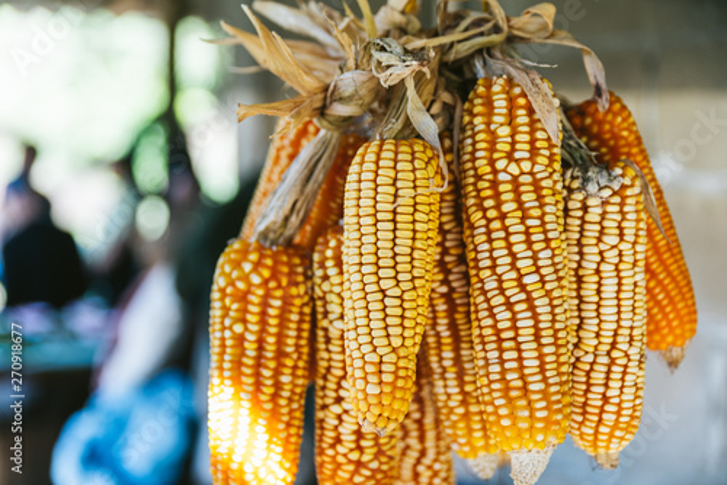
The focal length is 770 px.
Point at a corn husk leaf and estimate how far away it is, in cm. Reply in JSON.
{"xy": [297, 190], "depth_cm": 41.7}
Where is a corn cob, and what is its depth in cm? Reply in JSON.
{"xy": [454, 336], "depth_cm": 39.7}
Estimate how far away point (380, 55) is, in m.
0.376
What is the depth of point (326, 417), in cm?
40.8
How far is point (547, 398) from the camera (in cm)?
35.9
